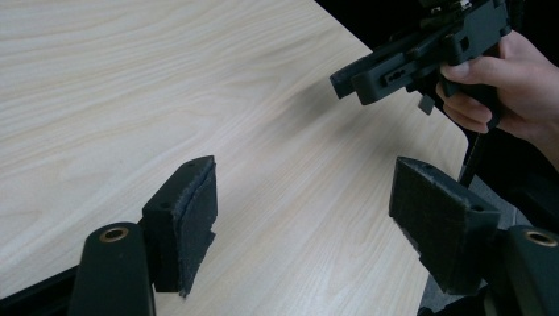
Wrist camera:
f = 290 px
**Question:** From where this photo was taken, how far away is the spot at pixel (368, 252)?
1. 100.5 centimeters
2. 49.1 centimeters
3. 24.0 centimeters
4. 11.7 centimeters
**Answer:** 3.

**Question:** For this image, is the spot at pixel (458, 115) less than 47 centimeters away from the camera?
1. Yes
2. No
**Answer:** 1.

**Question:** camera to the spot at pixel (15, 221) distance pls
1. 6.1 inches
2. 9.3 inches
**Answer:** 1.

